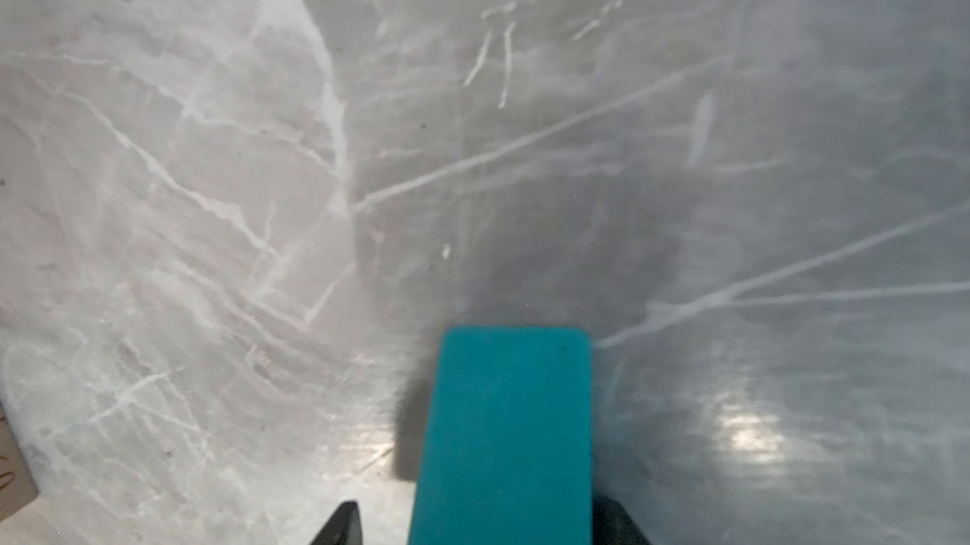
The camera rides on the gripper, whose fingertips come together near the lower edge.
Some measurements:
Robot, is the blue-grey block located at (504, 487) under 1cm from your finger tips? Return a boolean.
False
